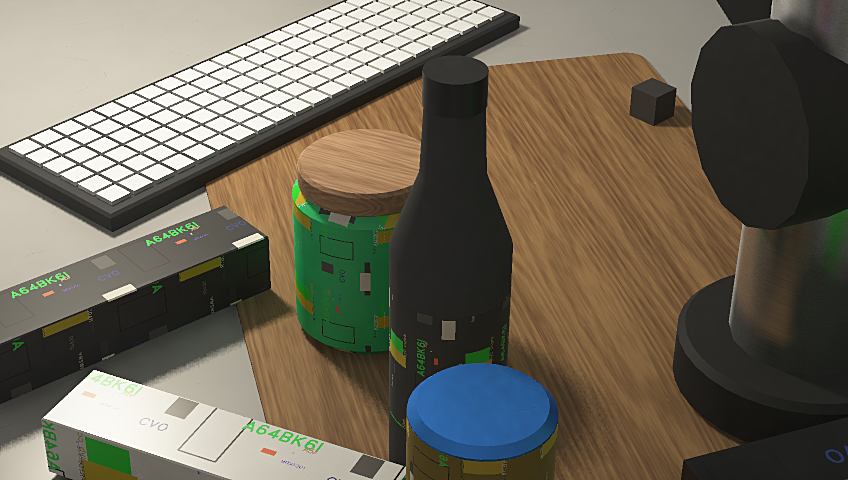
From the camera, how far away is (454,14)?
128.6 cm

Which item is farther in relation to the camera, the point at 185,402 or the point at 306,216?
the point at 306,216

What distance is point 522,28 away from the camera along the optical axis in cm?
130.5

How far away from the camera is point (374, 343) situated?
35.39 inches

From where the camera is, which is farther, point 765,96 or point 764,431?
point 764,431

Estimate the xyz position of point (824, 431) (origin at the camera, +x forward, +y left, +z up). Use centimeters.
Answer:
(79.7, -20.5, -9.8)

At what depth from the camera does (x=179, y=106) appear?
1141mm

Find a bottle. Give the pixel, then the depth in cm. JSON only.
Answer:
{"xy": [447, 246], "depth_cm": 72.6}

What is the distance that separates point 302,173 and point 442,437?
10.16 inches

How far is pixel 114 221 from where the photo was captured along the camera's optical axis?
1.021m

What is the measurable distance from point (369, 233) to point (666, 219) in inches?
10.46

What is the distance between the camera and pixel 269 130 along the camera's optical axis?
44.02 inches

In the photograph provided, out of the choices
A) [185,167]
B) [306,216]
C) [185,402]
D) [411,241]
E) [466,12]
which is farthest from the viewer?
[466,12]

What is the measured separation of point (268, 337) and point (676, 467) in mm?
253

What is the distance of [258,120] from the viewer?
112.4 centimetres

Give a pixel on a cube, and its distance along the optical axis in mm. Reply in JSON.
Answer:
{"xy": [652, 101], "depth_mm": 1146}

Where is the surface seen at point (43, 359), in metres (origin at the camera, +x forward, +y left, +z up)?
(0.872, 0.213, -0.067)

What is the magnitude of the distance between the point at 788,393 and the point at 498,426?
23.0 centimetres

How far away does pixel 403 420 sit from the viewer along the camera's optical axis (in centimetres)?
78.7
